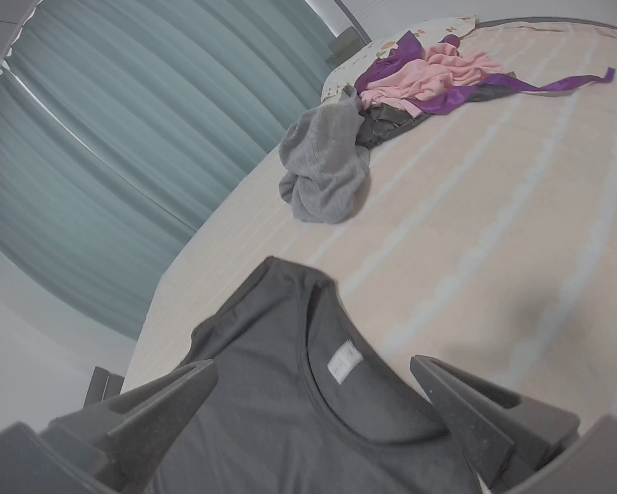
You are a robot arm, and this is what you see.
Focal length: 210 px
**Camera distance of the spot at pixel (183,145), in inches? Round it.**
Around 48 in.

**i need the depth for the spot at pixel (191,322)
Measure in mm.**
Looks like 441 mm.

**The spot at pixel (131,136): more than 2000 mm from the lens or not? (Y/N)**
N

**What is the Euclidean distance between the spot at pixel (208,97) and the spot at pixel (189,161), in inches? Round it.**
They're about 17 in apart.

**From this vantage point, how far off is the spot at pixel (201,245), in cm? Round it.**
It's roughly 87 cm from the lens.

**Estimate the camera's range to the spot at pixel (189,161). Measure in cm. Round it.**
127 cm, roughly.

